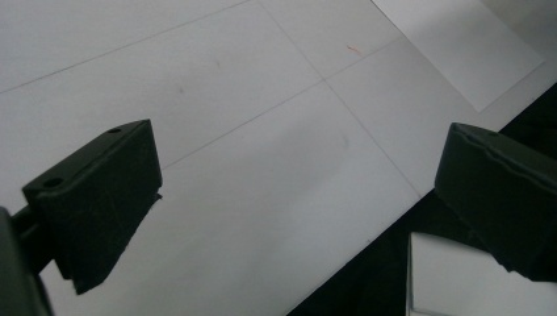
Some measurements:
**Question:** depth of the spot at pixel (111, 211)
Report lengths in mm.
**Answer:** Its depth is about 67 mm.

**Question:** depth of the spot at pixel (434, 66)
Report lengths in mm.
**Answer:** Its depth is about 238 mm.

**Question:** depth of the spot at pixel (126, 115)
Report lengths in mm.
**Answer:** Its depth is about 179 mm.

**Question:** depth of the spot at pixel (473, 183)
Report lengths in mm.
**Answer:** Its depth is about 67 mm.

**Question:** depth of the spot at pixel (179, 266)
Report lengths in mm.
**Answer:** Its depth is about 153 mm.

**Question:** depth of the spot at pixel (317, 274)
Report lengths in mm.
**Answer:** Its depth is about 164 mm.

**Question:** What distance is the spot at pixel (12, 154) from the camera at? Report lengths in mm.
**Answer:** Estimated at 159 mm.

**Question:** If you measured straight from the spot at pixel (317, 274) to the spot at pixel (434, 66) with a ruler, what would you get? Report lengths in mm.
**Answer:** Best guess: 195 mm.

